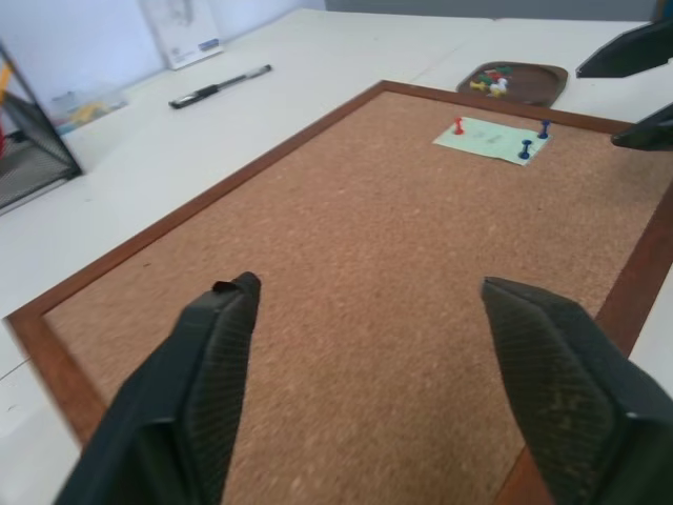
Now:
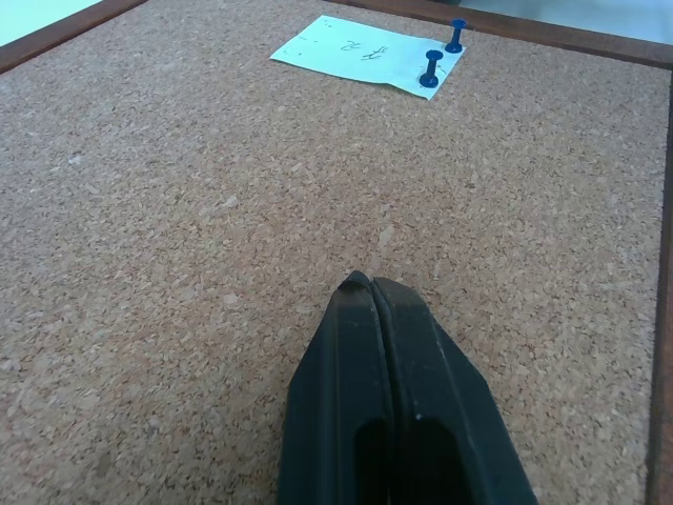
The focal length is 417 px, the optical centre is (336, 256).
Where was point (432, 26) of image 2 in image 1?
[531, 122]
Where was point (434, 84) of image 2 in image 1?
[527, 157]
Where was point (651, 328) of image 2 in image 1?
[619, 271]
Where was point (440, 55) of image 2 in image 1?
[530, 142]
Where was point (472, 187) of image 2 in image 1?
[540, 210]
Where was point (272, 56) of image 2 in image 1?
[433, 141]
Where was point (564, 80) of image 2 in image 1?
[610, 155]
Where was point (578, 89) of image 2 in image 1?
[618, 160]
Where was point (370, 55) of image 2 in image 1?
[490, 140]
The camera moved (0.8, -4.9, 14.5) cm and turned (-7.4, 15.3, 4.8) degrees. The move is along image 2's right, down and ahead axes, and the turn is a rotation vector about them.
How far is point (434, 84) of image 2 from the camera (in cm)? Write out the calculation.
Same point in image 1: (527, 157)
Lens distortion: small
Corrected for the turn = (527, 157) rotated by (7.4, -15.3, -4.8) degrees = (399, 97)
Shift in x = 399 − 434 = -35 px
Pixels from centre = 399 − 336 = 63 px
Depth = (focal length × move right − pixels from centre × move ahead) ÷ shift = (417 × 0.8 − 63 × 14.5) ÷ (-35) = (333.6 − 913.5) ÷ (-35) = -579.9 ÷ (-35) = 16.6 cm
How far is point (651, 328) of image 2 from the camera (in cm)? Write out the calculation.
Same point in image 1: (619, 271)
Lens distortion: small
Corrected for the turn = (619, 271) rotated by (7.4, -15.3, -4.8) degrees = (478, 202)
Shift in x = 478 − 651 = -173 px
Pixels from centre = 478 − 336 = 142 px
Depth = (focal length × move right − pixels from centre × move ahead) ÷ shift = (417 × 0.8 − 142 × 14.5) ÷ (-173) = (333.6 − 2059) ÷ (-173) = -1725.4 ÷ (-173) = 10.0 cm
